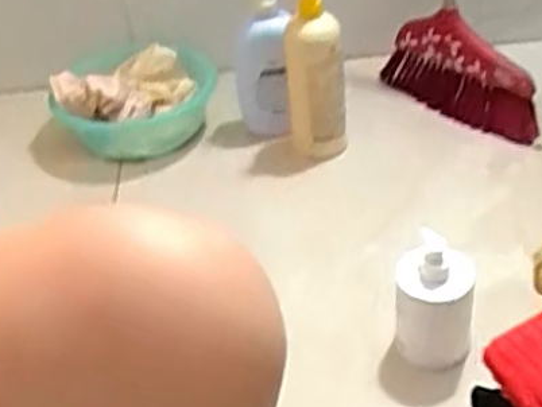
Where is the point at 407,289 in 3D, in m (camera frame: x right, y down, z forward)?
(0.146, 0.092, 0.890)

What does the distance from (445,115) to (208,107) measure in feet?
1.291

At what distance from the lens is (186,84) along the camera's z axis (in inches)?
52.75

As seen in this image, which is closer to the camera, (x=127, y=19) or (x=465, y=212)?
(x=465, y=212)

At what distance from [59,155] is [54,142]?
25 millimetres

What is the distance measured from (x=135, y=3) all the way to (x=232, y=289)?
1096 millimetres

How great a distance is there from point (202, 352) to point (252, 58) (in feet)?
3.153

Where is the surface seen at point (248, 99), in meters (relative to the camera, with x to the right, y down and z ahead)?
(-0.034, -0.163, 1.312)

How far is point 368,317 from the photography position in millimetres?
946

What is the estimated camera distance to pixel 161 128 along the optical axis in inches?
52.17

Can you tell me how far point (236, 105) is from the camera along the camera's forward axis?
133.9cm

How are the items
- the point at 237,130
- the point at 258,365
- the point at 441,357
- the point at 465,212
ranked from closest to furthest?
the point at 258,365
the point at 441,357
the point at 465,212
the point at 237,130

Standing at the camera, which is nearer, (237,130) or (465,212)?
(465,212)

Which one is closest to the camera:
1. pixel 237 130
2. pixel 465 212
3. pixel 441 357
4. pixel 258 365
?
pixel 258 365

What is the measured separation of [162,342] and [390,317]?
621 mm

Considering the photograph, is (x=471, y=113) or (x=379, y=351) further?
(x=471, y=113)

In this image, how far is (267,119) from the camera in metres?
1.289

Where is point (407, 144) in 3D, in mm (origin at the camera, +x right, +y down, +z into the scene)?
(226, -97, 1374)

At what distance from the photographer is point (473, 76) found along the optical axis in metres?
1.250

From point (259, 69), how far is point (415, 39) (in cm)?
24.6

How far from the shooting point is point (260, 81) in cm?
126.6

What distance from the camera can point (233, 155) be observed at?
1258 mm

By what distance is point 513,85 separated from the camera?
1.203m
